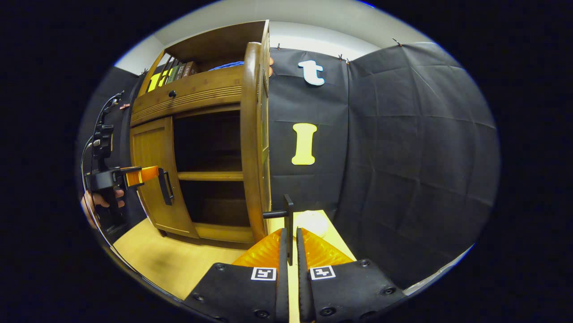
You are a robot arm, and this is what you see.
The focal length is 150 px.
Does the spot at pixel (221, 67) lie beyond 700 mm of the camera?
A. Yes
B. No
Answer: B.
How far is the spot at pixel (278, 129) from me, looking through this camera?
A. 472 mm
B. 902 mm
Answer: B.
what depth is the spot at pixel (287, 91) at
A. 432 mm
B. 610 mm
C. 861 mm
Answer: C.
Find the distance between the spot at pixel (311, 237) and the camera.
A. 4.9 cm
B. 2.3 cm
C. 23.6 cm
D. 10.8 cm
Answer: D.
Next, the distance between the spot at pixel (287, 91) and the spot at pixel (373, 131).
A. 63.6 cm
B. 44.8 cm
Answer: A.
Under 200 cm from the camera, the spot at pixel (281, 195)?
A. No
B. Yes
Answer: B.
